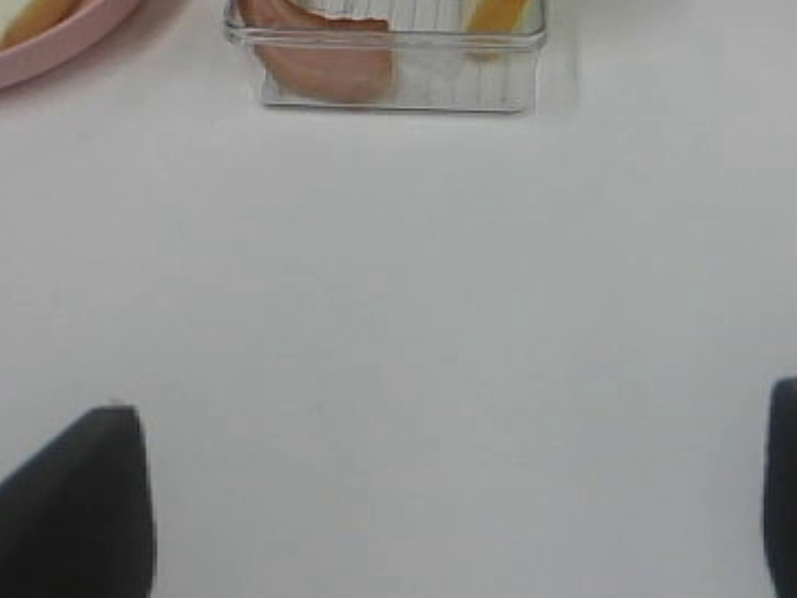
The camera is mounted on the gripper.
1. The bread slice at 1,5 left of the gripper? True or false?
True
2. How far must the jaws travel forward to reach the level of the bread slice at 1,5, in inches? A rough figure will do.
Approximately 15 in
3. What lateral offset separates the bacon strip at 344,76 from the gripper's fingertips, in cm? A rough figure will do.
Left 3 cm
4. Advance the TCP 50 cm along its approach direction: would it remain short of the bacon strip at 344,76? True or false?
False
